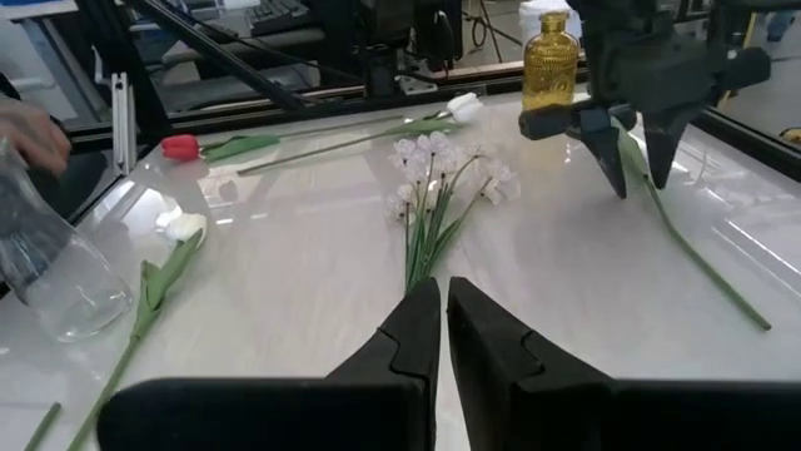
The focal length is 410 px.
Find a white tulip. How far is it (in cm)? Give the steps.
Pixel: (190, 223)
Endpoints: (169, 223), (206, 231)
Apparent span = sqrt((206 - 169)**2 + (231 - 223)**2) = 38 px
Physical span ~ 3.6 cm
Depth = focal length * physical span / apparent span = 410 * 3.6 / 38 = 38.8 cm
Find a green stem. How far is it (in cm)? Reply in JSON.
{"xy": [43, 427], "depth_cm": 24.4}
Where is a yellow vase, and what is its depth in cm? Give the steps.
Pixel: (552, 48)
Endpoints: (524, 59), (575, 62)
Apparent span = sqrt((575 - 524)**2 + (62 - 59)**2) = 51 px
Physical span ~ 6.0 cm
Depth = focal length * physical span / apparent span = 410 * 6.0 / 51 = 48.2 cm
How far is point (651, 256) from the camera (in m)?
0.310
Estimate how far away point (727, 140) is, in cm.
44.2
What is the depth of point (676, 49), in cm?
28.9
